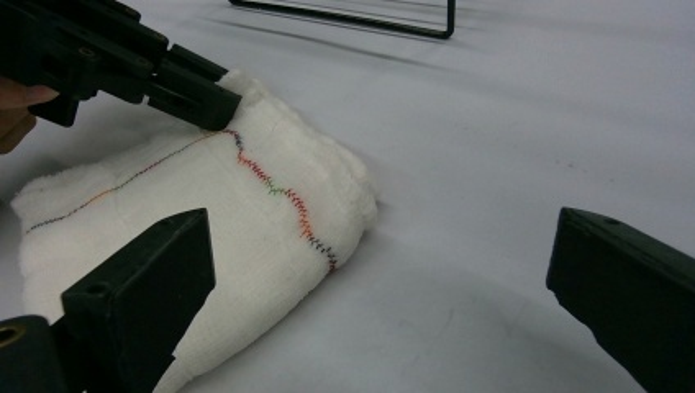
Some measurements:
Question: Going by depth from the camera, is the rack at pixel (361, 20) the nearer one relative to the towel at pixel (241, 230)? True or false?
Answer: False

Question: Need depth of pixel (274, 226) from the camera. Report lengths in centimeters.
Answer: 14.8 cm

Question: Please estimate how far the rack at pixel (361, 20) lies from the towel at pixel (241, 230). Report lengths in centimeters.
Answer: 17.1 cm

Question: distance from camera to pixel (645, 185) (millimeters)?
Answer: 135 mm

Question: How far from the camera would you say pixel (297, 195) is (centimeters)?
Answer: 15.3 cm

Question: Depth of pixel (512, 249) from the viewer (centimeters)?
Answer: 13.2 cm

